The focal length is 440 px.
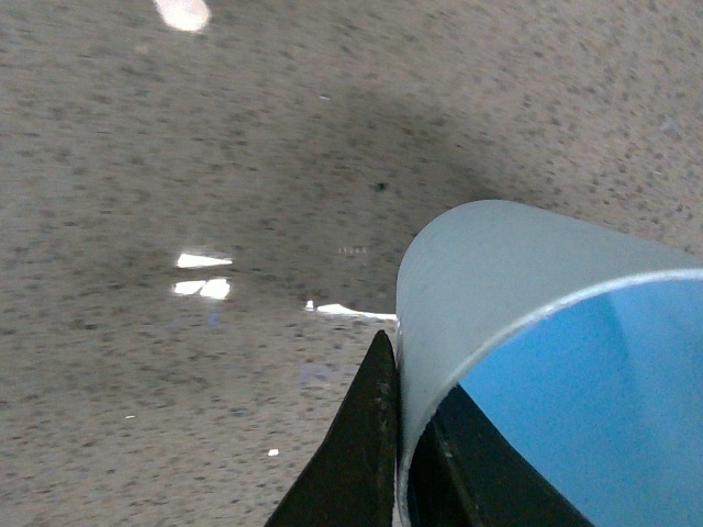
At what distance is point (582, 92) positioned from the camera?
163 millimetres

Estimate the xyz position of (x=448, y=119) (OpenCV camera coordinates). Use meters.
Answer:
(0.035, -0.054, 0.155)

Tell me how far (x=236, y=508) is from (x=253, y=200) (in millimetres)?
119

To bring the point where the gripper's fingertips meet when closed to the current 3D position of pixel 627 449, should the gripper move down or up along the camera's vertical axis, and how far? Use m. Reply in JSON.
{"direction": "down", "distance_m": 0.030}

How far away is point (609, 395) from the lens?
0.13m

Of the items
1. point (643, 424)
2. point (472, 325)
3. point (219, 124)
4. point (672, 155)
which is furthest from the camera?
point (672, 155)

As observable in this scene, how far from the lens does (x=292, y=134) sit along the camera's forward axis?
0.479 feet

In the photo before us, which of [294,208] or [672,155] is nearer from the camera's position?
[294,208]

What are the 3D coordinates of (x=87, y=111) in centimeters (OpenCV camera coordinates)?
(-8.1, -4.9, 13.3)

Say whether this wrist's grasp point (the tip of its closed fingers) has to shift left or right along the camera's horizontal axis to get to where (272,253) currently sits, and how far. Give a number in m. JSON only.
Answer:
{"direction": "left", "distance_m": 0.037}

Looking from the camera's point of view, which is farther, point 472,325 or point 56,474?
point 56,474

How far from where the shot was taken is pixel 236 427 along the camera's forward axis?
0.536ft

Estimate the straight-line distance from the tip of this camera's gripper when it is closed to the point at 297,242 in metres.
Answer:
0.07

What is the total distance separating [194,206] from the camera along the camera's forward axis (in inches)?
5.70

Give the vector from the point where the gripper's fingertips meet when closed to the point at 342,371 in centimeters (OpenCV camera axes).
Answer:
(-1.4, 2.0, 6.6)

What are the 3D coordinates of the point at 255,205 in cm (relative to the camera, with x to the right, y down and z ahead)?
(-3.2, -2.2, 14.8)

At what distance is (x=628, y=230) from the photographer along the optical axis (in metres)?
0.18

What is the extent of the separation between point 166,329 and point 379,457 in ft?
0.36

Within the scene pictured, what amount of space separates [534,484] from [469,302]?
3.1cm

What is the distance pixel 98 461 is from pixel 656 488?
17.4 centimetres

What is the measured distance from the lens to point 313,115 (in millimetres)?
146

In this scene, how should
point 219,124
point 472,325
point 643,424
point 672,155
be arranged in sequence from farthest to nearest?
1. point 672,155
2. point 219,124
3. point 643,424
4. point 472,325

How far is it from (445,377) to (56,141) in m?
0.14

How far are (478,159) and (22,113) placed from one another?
0.15 m

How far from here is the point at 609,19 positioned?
0.16 m

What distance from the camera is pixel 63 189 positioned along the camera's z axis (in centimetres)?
13.6

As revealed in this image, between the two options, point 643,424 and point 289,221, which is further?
point 289,221
